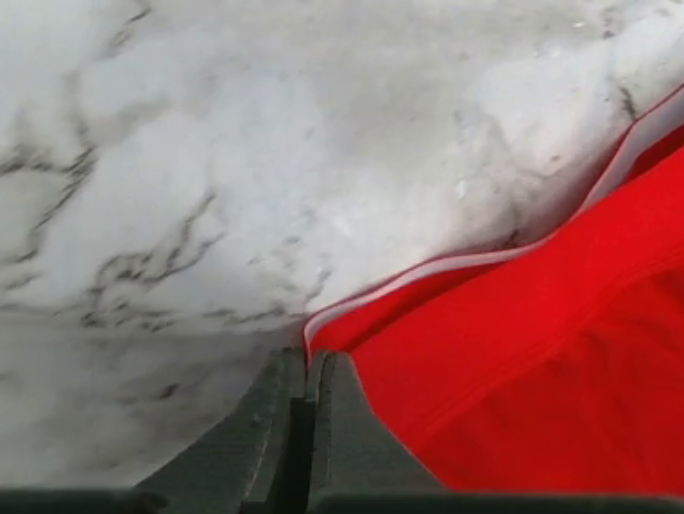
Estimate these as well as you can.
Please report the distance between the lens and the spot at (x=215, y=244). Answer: The depth is 142 millimetres.
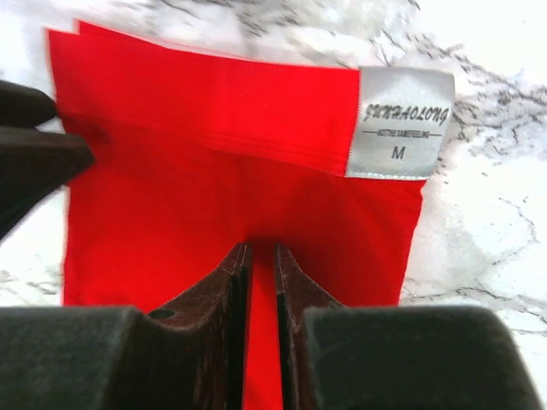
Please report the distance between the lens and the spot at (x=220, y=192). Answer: The depth is 148 millimetres.
